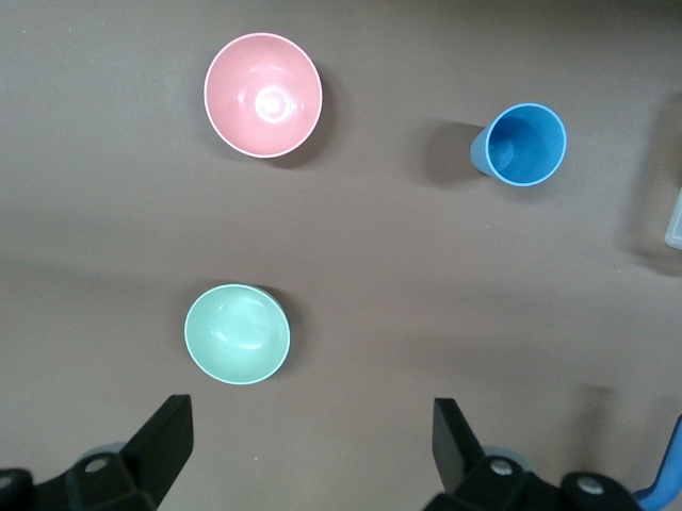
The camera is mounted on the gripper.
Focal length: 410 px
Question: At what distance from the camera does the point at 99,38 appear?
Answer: about 51.3 cm

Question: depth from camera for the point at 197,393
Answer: about 59.6 cm

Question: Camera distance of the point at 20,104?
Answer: about 53.0 cm

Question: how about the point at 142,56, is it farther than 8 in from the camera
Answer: yes

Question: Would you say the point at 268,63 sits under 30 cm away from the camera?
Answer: no

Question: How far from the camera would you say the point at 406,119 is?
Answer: about 51.9 cm

